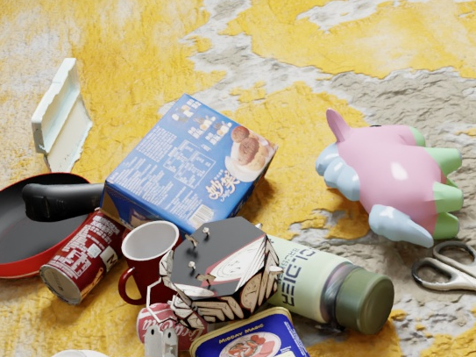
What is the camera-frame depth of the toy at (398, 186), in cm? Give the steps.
Edges: (315, 165), (463, 197)
True size across the line of sight ≈ 18.2 cm
Size in the image = √((463 − 315)² + (197 − 165)²) = 151 px
Focal length ≈ 800 px
Depth = focal length × true size / size in the image = 800 × 18.2 / 151 = 96.4 cm
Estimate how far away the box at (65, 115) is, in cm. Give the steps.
Edges: (75, 59), (38, 153)
True size across the line of sight ≈ 16.4 cm
Size in the image = √((75 − 38)² + (153 − 59)²) = 101 px
Depth = focal length × true size / size in the image = 800 × 16.4 / 101 = 129.9 cm
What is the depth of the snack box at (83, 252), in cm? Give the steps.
Edges: (118, 222), (53, 294)
True size across the line of sight ≈ 12.8 cm
Size in the image = √((118 − 53)² + (294 − 222)²) = 97 px
Depth = focal length × true size / size in the image = 800 × 12.8 / 97 = 105.6 cm
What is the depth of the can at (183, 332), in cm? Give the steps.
Edges: (139, 311), (209, 331)
True size across the line of sight ≈ 8.3 cm
Size in the image = √((209 − 139)² + (331 − 311)²) = 73 px
Depth = focal length × true size / size in the image = 800 × 8.3 / 73 = 91.0 cm
